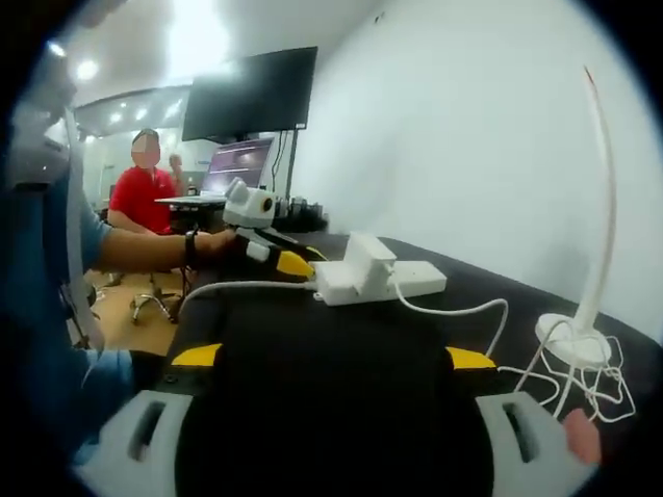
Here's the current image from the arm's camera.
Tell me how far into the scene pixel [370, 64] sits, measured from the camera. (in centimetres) 102.9 centimeters
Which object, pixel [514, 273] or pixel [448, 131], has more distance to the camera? pixel [448, 131]
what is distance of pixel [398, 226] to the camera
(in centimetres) 90.8 centimeters
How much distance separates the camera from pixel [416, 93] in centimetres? 73.8 centimeters
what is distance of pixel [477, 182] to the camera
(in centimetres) 55.6 centimeters
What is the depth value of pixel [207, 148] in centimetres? 196.9 centimeters
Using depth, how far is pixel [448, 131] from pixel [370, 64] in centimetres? 86.7 centimeters
